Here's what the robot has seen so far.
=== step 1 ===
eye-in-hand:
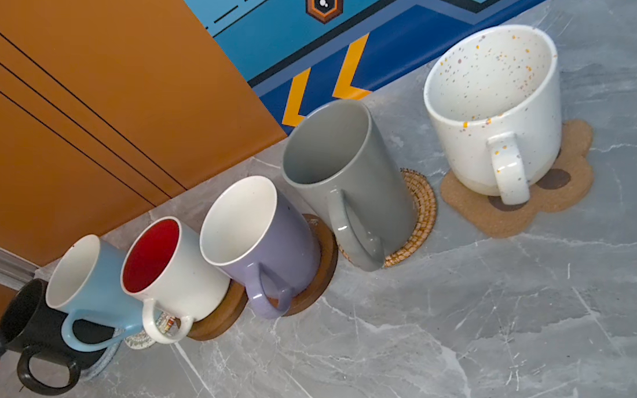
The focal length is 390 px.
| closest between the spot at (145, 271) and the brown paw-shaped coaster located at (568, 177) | the brown paw-shaped coaster located at (568, 177) |
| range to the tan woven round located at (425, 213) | 14.3 inches |
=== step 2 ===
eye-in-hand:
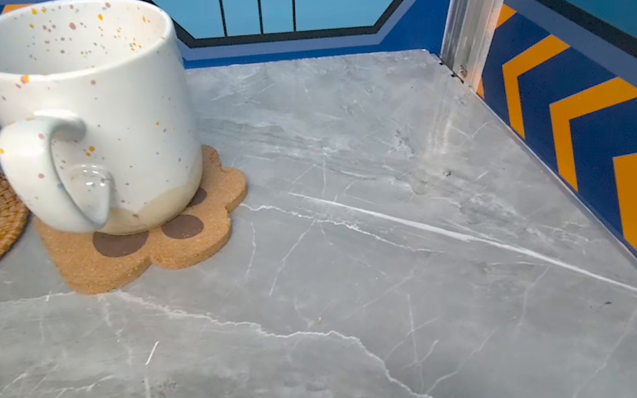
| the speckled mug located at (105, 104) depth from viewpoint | 7.0 inches |
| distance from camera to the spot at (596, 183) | 12.9 inches |
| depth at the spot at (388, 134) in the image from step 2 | 12.9 inches |
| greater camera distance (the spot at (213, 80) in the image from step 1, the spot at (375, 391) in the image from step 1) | the spot at (213, 80) in the image from step 1 |
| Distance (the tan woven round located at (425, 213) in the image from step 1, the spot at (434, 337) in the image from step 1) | 4.4 inches |
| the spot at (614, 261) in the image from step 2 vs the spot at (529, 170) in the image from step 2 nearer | the spot at (614, 261) in the image from step 2 |
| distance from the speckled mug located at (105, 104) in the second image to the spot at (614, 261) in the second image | 11.3 inches |
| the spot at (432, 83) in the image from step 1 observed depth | 12.3 inches |
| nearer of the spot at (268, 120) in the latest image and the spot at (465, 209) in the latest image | the spot at (465, 209) in the latest image |
